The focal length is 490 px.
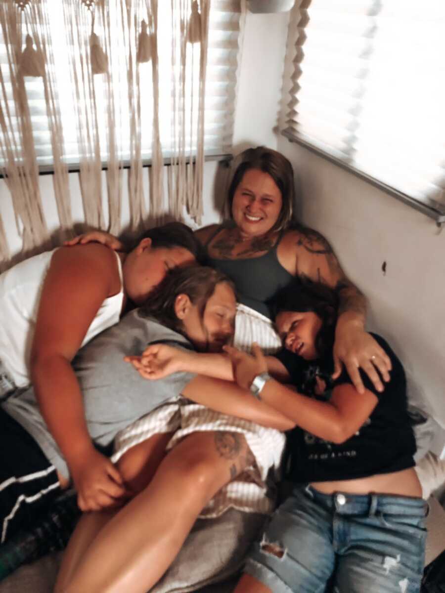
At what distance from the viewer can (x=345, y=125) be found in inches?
56.6

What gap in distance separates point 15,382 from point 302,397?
784 mm

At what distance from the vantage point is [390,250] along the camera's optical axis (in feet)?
4.41

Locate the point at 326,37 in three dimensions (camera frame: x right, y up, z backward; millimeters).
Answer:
(312, 776, -1454)

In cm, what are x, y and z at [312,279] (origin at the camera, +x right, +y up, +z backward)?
(29, 5, -154)

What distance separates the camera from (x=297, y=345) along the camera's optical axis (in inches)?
51.7

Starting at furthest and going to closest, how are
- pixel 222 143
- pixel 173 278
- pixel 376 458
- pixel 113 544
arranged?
1. pixel 222 143
2. pixel 173 278
3. pixel 376 458
4. pixel 113 544

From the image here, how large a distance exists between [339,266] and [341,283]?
0.08 meters

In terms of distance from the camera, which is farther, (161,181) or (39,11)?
(161,181)

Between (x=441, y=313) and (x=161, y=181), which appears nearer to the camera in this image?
(x=441, y=313)

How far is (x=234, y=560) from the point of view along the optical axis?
1079 millimetres

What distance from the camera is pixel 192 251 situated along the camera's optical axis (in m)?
1.50

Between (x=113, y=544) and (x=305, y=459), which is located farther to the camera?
(x=305, y=459)

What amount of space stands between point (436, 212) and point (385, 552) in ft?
2.56

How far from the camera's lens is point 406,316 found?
132cm

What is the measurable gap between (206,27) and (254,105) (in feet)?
1.18

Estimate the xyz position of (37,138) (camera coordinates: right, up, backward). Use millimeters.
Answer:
(-554, 473, -1452)

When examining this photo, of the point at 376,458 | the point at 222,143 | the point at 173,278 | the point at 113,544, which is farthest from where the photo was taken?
the point at 222,143

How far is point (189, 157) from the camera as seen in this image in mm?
1636

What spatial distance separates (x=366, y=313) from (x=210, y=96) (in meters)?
0.87

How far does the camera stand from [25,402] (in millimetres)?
1260

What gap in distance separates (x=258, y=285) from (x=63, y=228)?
25.7 inches

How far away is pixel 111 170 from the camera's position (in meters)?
1.52
